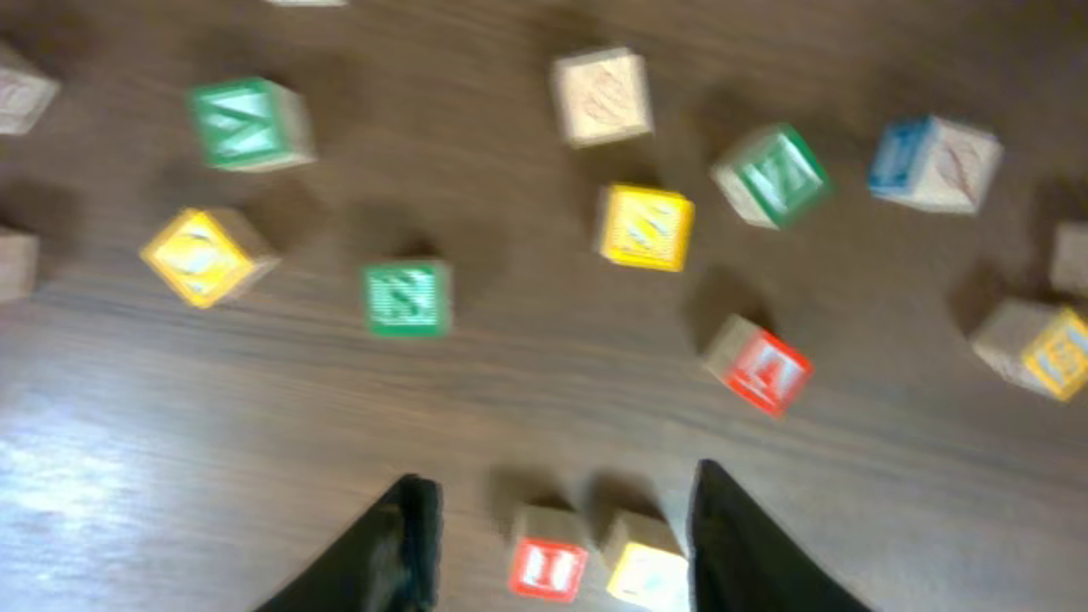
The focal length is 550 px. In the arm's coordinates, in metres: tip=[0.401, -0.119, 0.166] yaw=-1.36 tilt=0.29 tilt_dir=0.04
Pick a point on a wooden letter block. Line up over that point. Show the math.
Wooden letter block: at (760, 368)
Spot straight below the gripper: (523, 315)
Error right in the picture ~ 0.105 m
Error up in the picture ~ -0.018 m
Picture right, in the arm's axes = (cos(yaw), sin(yaw)) = (cos(-1.36), sin(-1.36)) = (0.209, -0.978)
Picture up, in the arm's axes = (-sin(yaw), cos(yaw)) = (0.978, 0.209)
Move = error right * picture right + error up * picture up = 0.105 * (0.209, -0.978) + (-0.018) * (0.978, 0.209) = (0.004, -0.106) m
Goal = tip + move = (0.401, -0.119) + (0.004, -0.106) = (0.405, -0.225) m
Length of the move = sqrt(0.004**2 + (-0.106)**2) = 0.106 m
Lined up before the move (within 0.02 m)? 0.106 >= 0.02, so no
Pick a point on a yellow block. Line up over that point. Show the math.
Yellow block: at (648, 215)
Spot straight below the gripper: (523, 315)
Error right in the picture ~ 0.051 m
Error up in the picture ~ 0.048 m
Picture right, in the arm's axes = (cos(yaw), sin(yaw)) = (cos(-1.36), sin(-1.36)) = (0.209, -0.978)
Picture up, in the arm's axes = (-sin(yaw), cos(yaw)) = (0.978, 0.209)
Move = error right * picture right + error up * picture up = 0.051 * (0.209, -0.978) + 0.048 * (0.978, 0.209) = (0.058, -0.040) m
Goal = tip + move = (0.401, -0.119) + (0.058, -0.040) = (0.459, -0.159) m
Length of the move = sqrt(0.058**2 + (-0.040)**2) = 0.070 m
Lined up before the move (within 0.02 m)? 0.070 >= 0.02, so no
